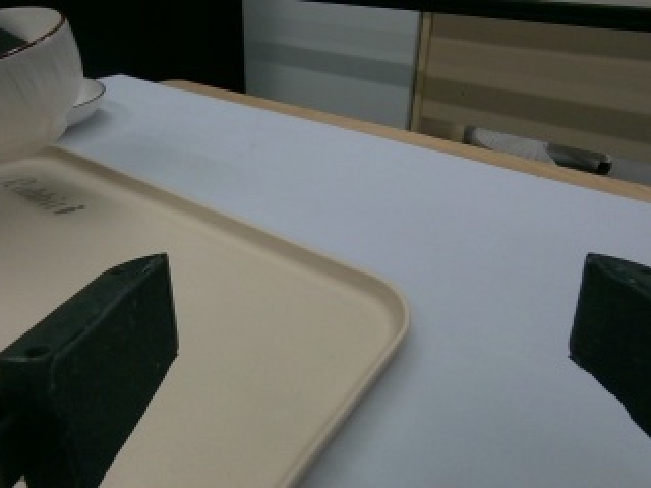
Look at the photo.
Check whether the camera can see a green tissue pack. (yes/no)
no
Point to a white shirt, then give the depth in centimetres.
no white shirt in this image
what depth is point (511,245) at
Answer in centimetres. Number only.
28.6
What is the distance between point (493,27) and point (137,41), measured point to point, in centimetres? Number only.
95.2
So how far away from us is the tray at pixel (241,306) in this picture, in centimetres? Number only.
23.1
